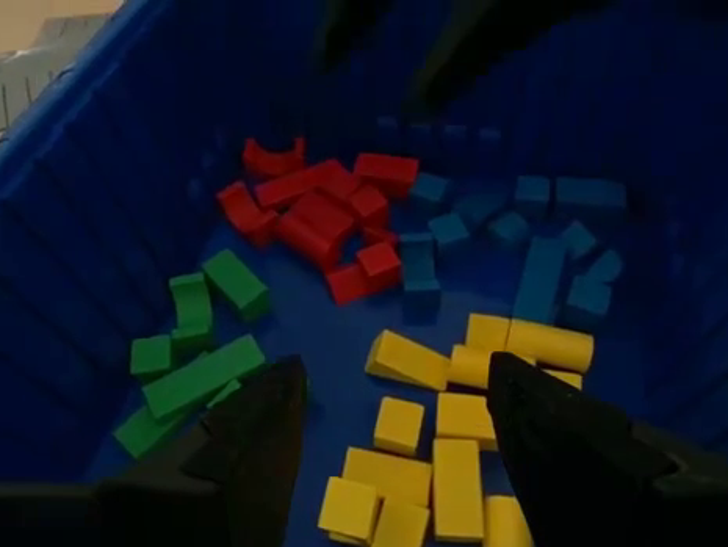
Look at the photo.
Packing a shelf left to right in the order shown in the photo, does the green block at (234,279) go in after or before the red block at (390,171)? Answer: before
If the robot turned its wrist camera as little as possible so that the green block at (234,279) ended up dead centre, would it turn left or right? Answer: left
